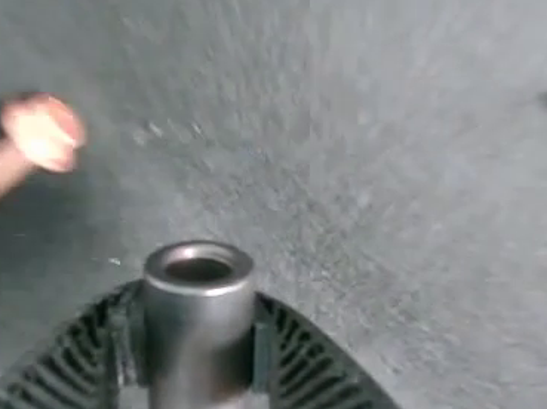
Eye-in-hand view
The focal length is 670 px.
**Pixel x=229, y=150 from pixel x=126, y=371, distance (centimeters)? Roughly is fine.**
8 centimeters.

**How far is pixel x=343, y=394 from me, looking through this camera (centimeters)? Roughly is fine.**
10 centimeters.

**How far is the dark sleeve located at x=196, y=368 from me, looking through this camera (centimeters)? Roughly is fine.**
12 centimeters.

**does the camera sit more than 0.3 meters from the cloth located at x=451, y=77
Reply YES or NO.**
NO.

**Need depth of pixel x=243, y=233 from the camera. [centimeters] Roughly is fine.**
20 centimeters.

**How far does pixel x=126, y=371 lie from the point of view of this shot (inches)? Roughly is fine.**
5 inches.

